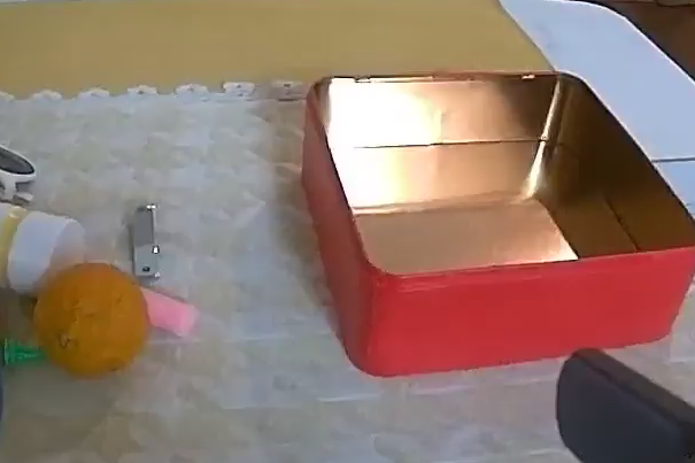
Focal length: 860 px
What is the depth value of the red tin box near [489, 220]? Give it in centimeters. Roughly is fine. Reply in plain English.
Its depth is about 52 cm.
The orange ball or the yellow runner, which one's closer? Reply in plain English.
Pretty sure it's the orange ball.
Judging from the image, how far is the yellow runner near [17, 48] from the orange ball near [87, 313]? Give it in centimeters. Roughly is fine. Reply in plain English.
About 35 cm, straight-line.
